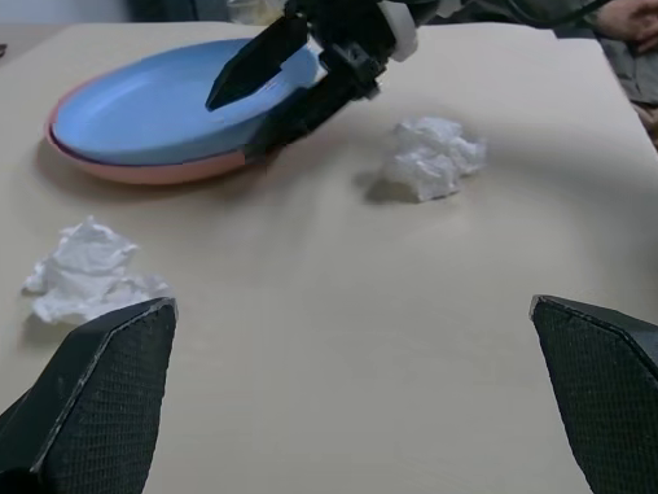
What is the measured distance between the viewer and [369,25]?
292 mm

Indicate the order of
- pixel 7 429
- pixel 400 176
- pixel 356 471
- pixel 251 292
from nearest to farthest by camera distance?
pixel 7 429
pixel 356 471
pixel 251 292
pixel 400 176

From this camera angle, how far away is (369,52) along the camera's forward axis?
11.81 inches

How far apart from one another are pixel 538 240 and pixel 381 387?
0.131 m

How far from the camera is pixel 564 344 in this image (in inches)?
3.66

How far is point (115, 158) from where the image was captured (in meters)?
0.303

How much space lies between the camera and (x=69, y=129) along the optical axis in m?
0.351

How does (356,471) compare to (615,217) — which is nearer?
(356,471)

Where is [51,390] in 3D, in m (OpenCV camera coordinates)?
(-0.035, 0.018, 0.062)

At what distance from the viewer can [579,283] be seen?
0.825ft

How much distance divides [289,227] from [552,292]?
0.141 metres

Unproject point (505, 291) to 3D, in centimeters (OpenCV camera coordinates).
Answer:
(8.4, 2.1, 24.8)

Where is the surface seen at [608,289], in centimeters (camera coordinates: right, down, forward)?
(13.3, 2.1, 24.8)

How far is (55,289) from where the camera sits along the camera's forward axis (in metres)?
0.239

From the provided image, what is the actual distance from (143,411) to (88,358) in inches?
0.70

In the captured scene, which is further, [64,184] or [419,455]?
[64,184]

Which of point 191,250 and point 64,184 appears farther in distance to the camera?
point 64,184

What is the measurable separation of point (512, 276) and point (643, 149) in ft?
0.575

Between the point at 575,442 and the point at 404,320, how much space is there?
145 millimetres

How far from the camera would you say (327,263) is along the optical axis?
26.7 cm

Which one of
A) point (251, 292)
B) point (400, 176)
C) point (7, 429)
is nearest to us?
point (7, 429)

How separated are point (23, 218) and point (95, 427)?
293 millimetres

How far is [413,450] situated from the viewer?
0.605ft
